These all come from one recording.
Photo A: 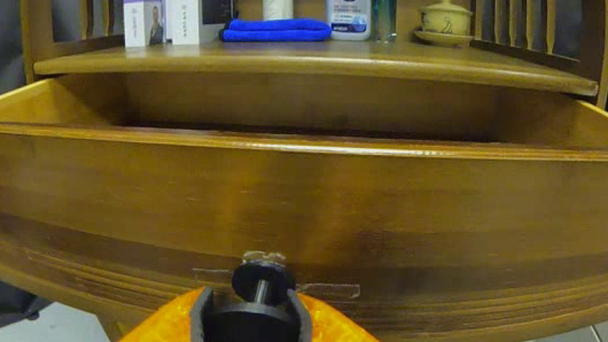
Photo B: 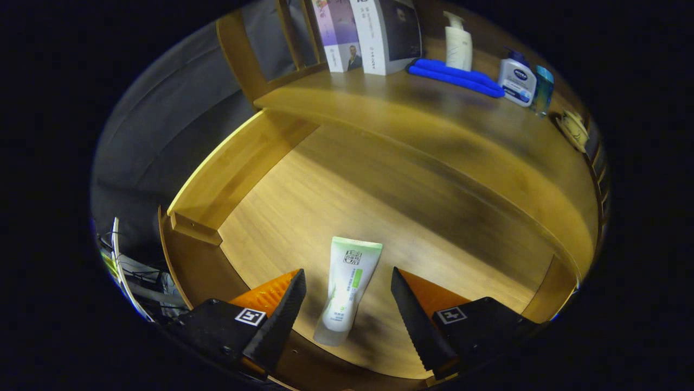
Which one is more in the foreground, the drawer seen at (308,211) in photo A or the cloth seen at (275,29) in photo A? The drawer.
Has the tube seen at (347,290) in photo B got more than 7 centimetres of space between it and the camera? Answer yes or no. Yes.
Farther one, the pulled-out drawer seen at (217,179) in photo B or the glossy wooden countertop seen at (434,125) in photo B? The pulled-out drawer.
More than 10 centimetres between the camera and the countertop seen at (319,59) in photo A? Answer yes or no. Yes.
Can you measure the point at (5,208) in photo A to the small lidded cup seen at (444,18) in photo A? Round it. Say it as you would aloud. Fifty-three centimetres.
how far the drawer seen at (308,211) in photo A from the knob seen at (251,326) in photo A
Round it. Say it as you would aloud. Five centimetres.
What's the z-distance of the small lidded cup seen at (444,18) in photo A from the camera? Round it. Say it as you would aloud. Forty-five centimetres.
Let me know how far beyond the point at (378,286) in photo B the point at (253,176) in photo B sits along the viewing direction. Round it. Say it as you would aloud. Eight centimetres.
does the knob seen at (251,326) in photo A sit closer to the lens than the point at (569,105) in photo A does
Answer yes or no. Yes.
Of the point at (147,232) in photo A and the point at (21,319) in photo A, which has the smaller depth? The point at (147,232) in photo A.
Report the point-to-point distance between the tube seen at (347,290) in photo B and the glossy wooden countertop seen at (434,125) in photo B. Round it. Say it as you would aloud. Nineteen centimetres.
